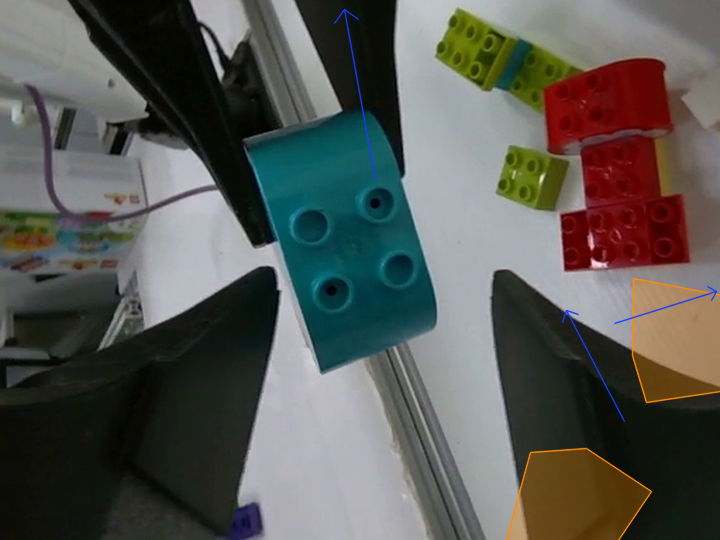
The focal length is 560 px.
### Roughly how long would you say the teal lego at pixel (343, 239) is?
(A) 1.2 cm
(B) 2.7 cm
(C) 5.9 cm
C

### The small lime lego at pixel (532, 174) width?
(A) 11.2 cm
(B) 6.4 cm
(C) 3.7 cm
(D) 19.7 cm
C

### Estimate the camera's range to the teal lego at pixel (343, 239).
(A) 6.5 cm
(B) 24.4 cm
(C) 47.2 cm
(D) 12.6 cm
D

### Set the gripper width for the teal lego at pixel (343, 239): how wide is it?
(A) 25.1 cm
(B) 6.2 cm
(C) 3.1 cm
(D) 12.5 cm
C

